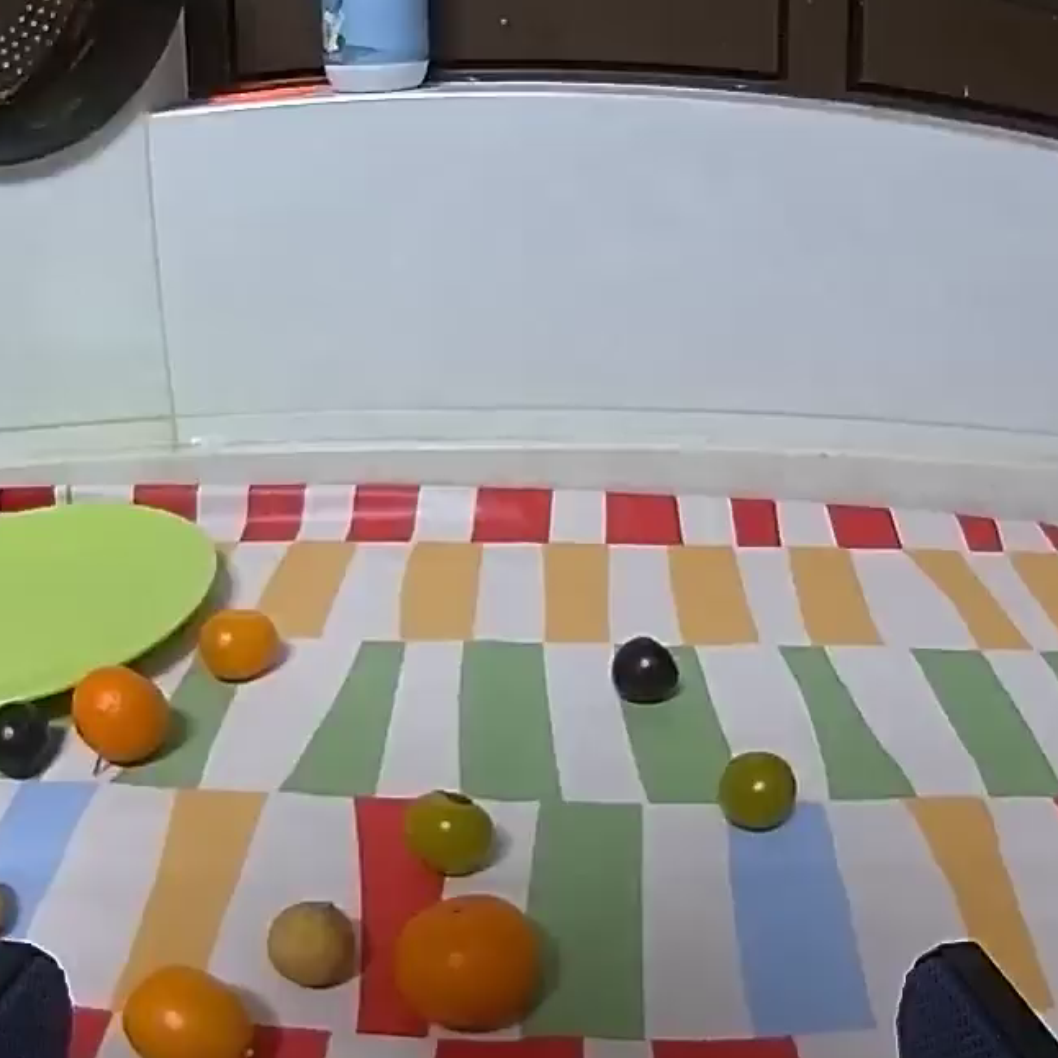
**What width must the gripper clear to close on the smooth oval orange fruit at x=465, y=952?
A. 0.6 centimetres
B. 4.1 centimetres
C. 1.1 centimetres
D. 2.1 centimetres**
B

**which one closer to camera, the green plate or the smooth oval orange fruit at x=465, y=952?
A. the green plate
B. the smooth oval orange fruit**
B

